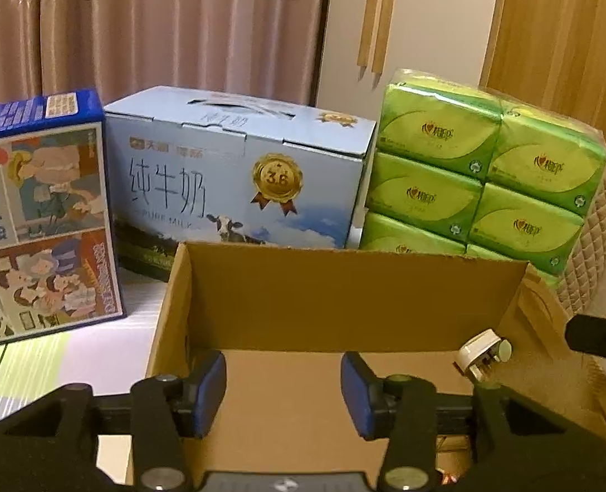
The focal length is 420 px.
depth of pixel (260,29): 45 inches
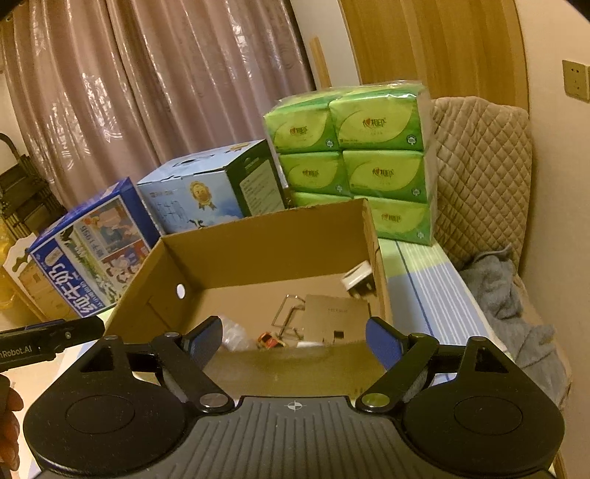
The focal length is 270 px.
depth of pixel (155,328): 14 inches
